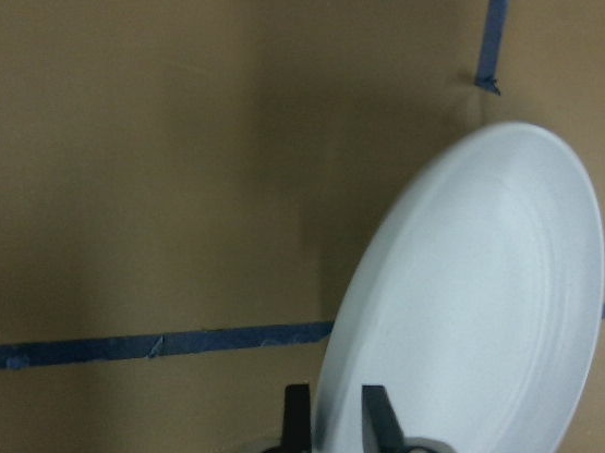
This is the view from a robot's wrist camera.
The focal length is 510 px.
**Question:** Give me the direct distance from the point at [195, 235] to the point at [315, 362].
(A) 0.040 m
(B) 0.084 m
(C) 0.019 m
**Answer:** B

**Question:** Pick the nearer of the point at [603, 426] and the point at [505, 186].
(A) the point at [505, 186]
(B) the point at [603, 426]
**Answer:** A

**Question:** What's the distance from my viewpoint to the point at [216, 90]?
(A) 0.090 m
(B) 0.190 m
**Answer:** B

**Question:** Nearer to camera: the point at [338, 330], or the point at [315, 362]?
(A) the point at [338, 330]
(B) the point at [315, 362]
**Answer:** A

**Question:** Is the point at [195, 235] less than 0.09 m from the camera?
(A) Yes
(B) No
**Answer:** B

